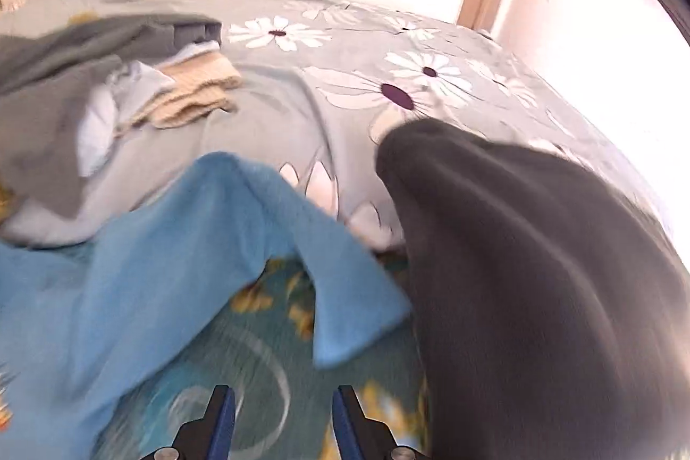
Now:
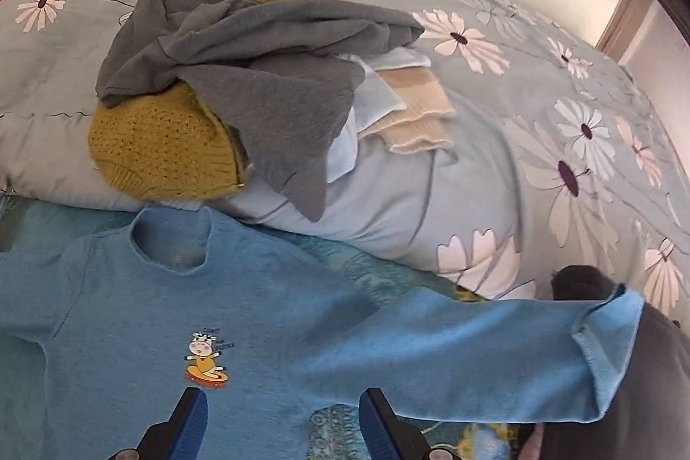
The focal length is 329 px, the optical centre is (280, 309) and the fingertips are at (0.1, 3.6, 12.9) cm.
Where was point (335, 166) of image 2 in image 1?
[87, 157]
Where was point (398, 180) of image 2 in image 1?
[164, 150]
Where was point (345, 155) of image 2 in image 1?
[96, 142]
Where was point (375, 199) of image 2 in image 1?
[136, 176]
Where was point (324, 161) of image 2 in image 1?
[70, 153]
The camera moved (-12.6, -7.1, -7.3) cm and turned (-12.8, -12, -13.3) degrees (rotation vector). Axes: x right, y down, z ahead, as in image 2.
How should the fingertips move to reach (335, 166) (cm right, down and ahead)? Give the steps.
In image 1: (87, 157)
Lens distortion: too large to triangulate
Estimated depth ≈ 27.5 cm
Right of the camera ≈ 5.0 cm
Down from the camera ≈ -12.9 cm
Offset = (right, down, depth) - fingertips = (5.0, -12.9, 27.5) - (0.1, 3.6, 12.9) = (4.9, -16.5, 14.6) cm
Would closing now pinch that exact spot? no
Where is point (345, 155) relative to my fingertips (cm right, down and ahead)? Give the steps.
In image 1: (96, 142)
Lens distortion: too large to triangulate
Estimated depth ≈ 27.1 cm
Right of the camera ≈ 5.8 cm
Down from the camera ≈ -14.0 cm
Offset = (right, down, depth) - fingertips = (5.8, -14.0, 27.1) - (0.1, 3.6, 12.9) = (5.7, -17.6, 14.2) cm
Would closing now pinch that exact spot? no
